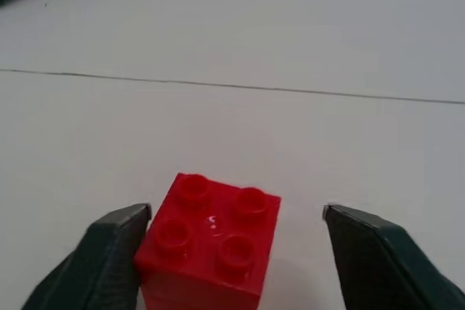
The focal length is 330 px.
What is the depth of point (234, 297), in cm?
8.0
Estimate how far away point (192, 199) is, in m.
0.09
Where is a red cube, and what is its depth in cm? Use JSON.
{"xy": [208, 257], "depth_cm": 8.2}
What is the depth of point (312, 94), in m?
0.18
